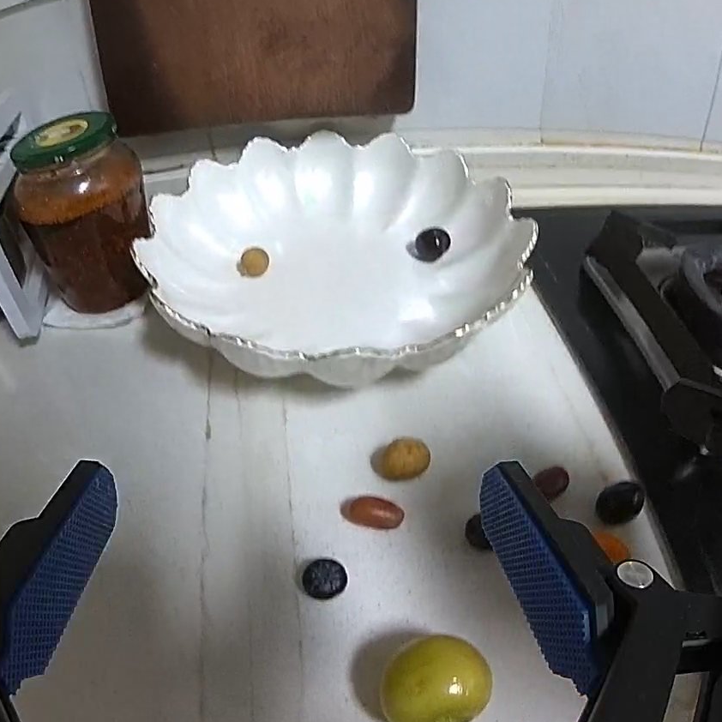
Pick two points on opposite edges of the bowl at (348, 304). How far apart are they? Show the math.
Actual size ≈ 26.8 cm
Edge pixels: (133, 254), (529, 265)
Apparent size = √((529 - 133)² + (265 - 254)²) = 396 px
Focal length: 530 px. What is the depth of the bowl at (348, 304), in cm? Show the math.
Distance from the camera = focal length · actual size / apparent size = 530 · 26.8 / 396 = 35.9 cm
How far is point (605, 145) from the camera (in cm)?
49.6
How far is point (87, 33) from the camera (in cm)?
38.9
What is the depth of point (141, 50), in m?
0.382
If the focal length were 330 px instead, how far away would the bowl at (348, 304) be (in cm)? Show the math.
Distance from the camera = focal length · actual size / apparent size = 330 · 26.8 / 396 = 22.3 cm
